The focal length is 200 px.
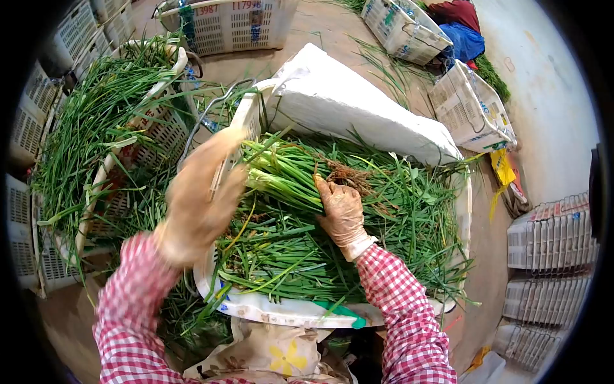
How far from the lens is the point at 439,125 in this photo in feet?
1.54

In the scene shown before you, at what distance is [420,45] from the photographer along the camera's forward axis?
840 mm

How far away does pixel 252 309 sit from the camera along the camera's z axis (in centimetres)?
28.3

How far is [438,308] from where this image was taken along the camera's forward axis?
1.185 ft

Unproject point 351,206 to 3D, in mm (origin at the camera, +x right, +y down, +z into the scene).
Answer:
(85, 23, 352)

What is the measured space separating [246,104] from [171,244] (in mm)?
287

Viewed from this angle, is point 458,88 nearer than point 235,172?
No

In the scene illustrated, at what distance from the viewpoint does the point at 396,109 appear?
433 millimetres

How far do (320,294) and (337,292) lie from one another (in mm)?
42

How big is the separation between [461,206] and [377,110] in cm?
40.0

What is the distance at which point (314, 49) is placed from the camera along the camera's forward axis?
38.3 centimetres

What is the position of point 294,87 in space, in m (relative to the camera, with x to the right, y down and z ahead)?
(-0.022, -0.221, 0.369)

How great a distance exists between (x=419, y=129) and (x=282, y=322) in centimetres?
53.9

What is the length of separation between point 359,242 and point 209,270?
0.910 ft

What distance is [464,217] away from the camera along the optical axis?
45.1cm

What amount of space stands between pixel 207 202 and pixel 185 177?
3.3 centimetres

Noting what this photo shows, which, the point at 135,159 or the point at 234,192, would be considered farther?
the point at 135,159

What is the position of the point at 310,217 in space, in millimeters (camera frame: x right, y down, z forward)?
(10, 50, 410)

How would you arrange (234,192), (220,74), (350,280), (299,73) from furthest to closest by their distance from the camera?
(220,74), (350,280), (299,73), (234,192)

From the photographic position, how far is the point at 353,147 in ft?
1.78

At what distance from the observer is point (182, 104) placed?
472 millimetres

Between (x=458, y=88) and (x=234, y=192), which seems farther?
(x=458, y=88)

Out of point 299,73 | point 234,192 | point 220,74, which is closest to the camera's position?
point 234,192
